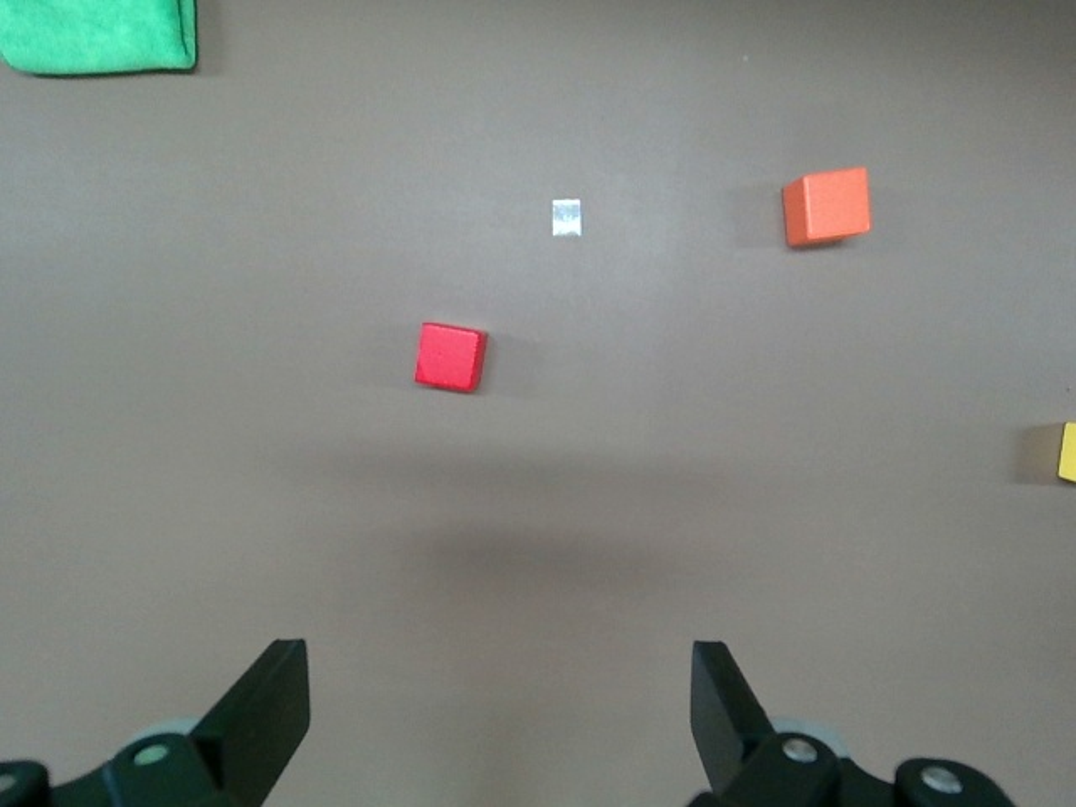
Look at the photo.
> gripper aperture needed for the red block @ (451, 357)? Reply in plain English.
Approximately 55 mm.
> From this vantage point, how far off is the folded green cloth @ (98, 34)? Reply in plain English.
About 517 mm from the camera.
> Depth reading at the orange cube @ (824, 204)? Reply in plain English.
Roughly 504 mm from the viewpoint.
